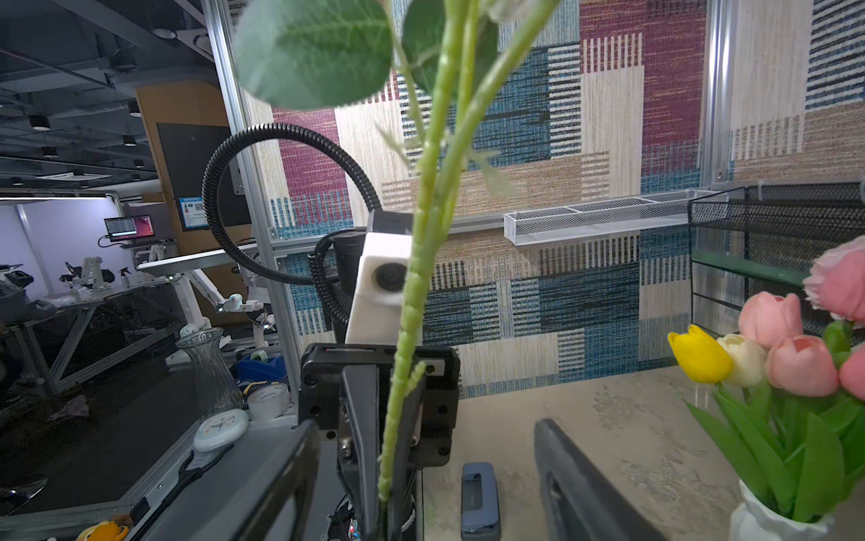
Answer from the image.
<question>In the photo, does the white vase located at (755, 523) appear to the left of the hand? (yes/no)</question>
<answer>No</answer>
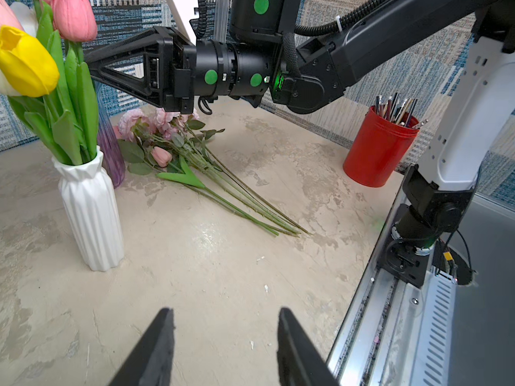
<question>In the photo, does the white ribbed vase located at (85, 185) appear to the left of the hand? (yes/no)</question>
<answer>Yes</answer>
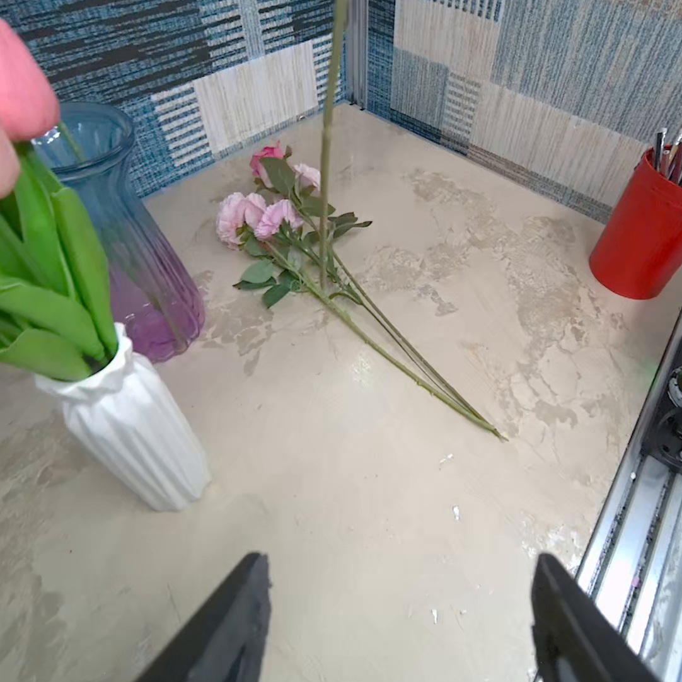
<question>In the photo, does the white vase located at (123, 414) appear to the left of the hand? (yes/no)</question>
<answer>Yes</answer>
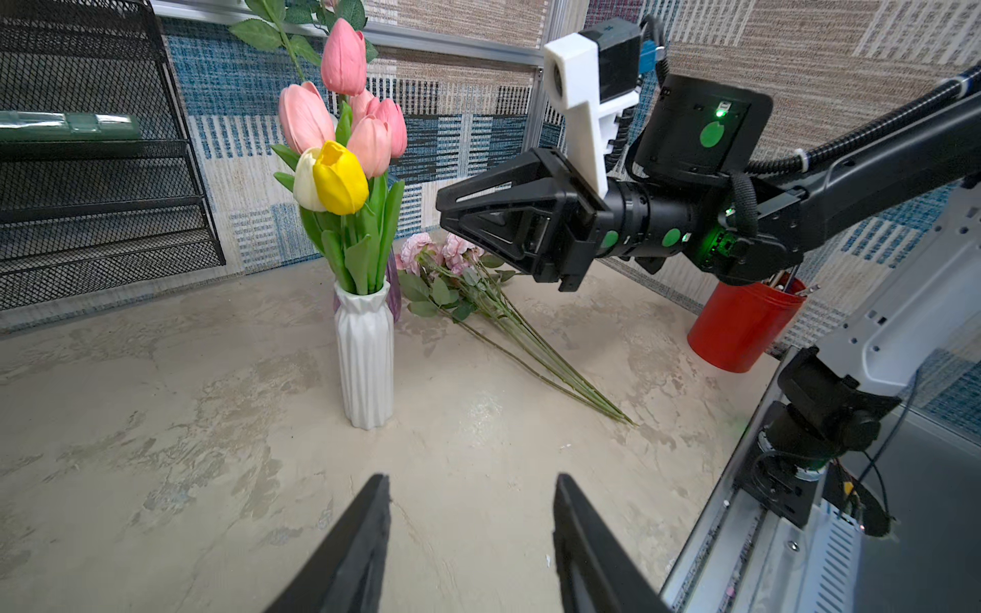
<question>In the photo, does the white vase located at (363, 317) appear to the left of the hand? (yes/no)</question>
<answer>Yes</answer>
